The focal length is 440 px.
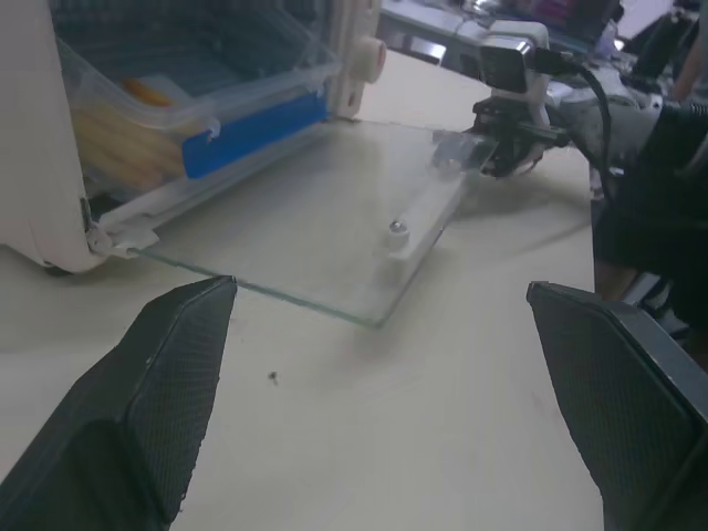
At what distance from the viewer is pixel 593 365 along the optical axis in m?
0.075

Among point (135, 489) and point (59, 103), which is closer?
point (135, 489)

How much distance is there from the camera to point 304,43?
1.218ft

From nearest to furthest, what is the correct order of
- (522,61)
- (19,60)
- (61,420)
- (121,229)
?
(61,420)
(19,60)
(121,229)
(522,61)

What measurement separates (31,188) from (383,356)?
0.179 metres

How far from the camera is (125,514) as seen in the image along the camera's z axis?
0.061m

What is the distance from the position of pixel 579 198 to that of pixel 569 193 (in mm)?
11

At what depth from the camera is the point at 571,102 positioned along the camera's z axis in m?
0.370

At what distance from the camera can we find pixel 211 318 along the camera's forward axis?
8.5cm

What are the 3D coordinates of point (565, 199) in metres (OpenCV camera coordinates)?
(0.195, -0.062, 0.400)

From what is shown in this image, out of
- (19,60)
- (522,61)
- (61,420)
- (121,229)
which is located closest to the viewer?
(61,420)

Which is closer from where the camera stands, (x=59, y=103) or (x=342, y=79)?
(x=59, y=103)

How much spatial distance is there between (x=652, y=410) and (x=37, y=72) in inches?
8.32

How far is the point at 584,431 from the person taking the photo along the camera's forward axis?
0.253 feet

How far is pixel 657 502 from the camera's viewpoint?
6.1 cm

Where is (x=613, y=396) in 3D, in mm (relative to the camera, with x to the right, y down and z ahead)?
(42, 21, 70)

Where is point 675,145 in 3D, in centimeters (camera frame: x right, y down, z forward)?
(27.6, -10.4, 36.9)

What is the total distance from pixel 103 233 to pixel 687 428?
22.5 centimetres

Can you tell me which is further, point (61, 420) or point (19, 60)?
point (19, 60)

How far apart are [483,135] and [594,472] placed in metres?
0.344

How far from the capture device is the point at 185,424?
72mm

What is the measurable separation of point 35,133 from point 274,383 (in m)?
0.144

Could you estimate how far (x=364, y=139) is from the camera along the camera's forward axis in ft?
1.374
